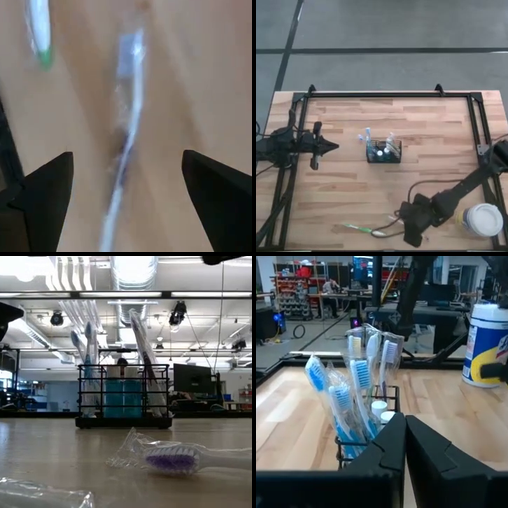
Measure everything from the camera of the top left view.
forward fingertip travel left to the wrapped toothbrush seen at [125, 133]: 2.2in.
